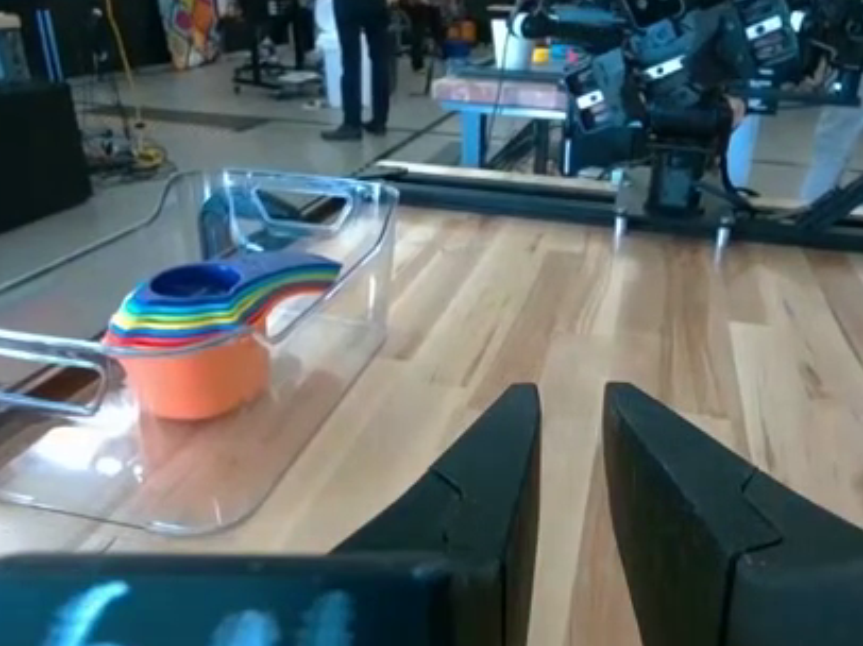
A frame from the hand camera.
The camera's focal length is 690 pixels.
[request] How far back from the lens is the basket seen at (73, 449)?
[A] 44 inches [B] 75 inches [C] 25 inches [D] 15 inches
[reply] D
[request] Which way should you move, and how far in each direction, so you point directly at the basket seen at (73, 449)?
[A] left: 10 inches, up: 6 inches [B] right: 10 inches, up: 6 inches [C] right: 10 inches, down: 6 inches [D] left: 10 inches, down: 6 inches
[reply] D
